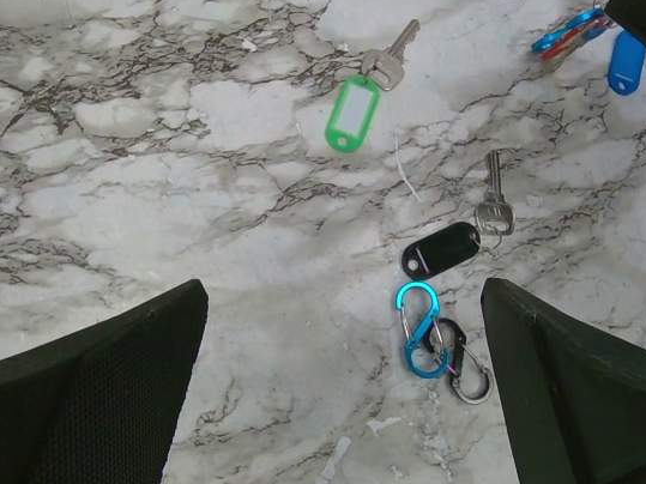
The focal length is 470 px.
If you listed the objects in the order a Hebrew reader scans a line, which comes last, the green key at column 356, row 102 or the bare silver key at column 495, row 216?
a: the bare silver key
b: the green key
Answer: b
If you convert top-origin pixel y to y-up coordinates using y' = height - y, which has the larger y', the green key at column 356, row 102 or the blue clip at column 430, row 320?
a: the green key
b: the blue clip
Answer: a
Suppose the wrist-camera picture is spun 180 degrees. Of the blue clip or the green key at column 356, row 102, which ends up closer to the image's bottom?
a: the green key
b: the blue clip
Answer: a
